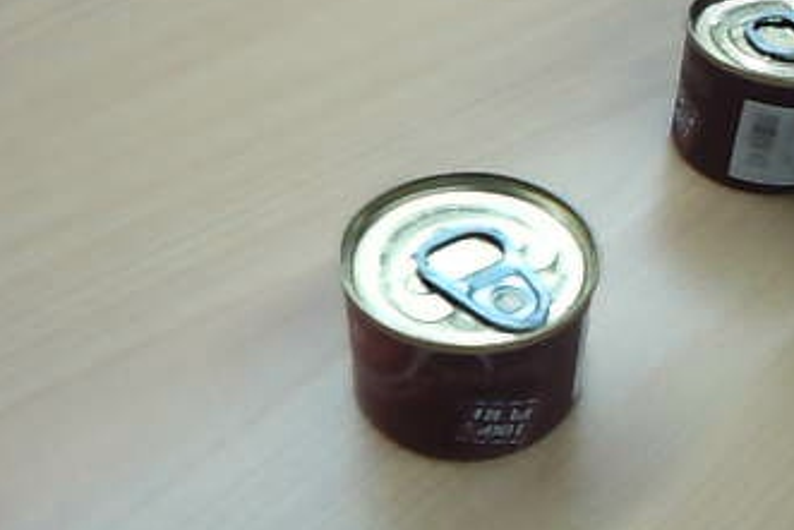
Compared to 10 centimeters, is the can at column 466, row 265 wider?
a) No b) Yes
a) No
What distance separates the can at column 466, row 265 from the camera?
a) 5 centimeters b) 23 centimeters c) 9 centimeters d) 14 centimeters
b) 23 centimeters
